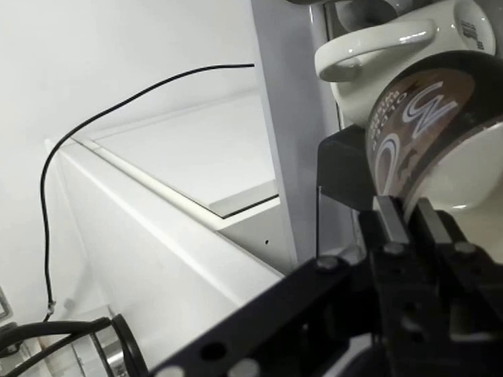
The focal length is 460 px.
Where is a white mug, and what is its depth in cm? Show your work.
Position in the image: (362, 57)
Endpoints: (333, 90), (481, 9)
Size in the image = √((481 - 333)² + (90 - 9)²) = 169 px
Real size ≈ 11.1 cm
Depth = focal length · real size / size in the image = 460 · 11.1 / 169 = 30.2 cm
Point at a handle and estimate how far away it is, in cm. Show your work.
Position in the image: (398, 34)
Endpoints: (316, 72), (421, 20)
Size in the image = √((421 - 316)² + (72 - 20)²) = 117 px
Real size ≈ 7.3 cm
Depth = focal length · real size / size in the image = 460 · 7.3 / 117 = 28.7 cm
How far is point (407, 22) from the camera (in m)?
0.286
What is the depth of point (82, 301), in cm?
98.6
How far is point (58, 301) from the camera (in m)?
0.958
